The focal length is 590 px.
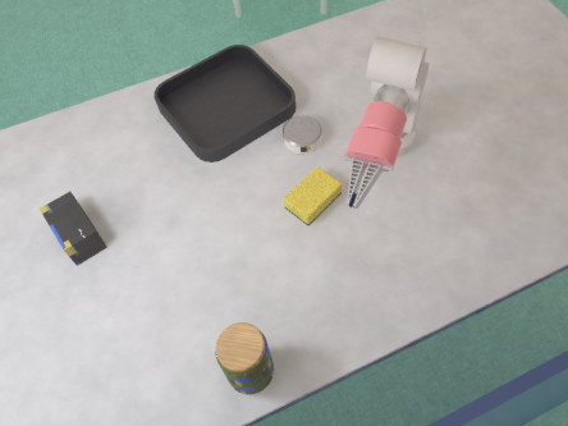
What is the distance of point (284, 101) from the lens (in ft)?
4.400

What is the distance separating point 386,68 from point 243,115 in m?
0.454

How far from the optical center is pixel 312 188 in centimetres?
117.9

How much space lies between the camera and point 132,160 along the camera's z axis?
4.235ft

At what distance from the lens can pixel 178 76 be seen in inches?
53.29

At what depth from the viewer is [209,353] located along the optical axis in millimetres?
1066

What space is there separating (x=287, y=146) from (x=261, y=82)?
0.673ft

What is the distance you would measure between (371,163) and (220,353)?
1.259ft

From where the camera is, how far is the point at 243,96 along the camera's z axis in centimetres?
135.7

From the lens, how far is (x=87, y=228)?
3.719 ft

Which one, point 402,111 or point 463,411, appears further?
point 402,111

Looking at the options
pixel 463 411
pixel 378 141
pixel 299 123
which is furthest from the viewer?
pixel 299 123

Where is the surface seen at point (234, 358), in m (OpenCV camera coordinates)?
(-0.073, 0.219, 0.911)

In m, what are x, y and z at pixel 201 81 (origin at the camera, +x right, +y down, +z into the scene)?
(-0.194, -0.312, 1.390)

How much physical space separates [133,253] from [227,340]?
34.5 centimetres

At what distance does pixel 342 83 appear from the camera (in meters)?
1.361

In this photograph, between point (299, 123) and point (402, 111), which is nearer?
point (402, 111)
